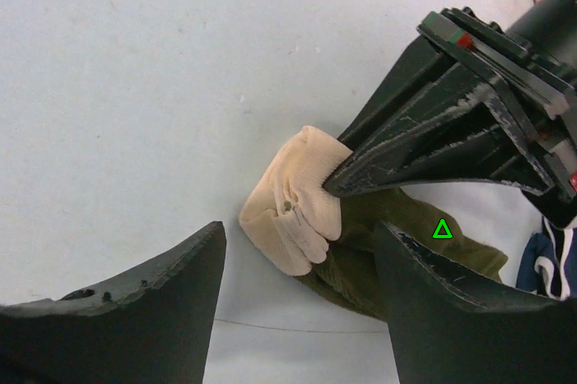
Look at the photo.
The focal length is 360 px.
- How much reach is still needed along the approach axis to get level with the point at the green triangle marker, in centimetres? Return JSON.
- {"estimate_cm": 4.8}
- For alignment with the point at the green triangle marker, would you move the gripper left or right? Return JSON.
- {"estimate": "right"}
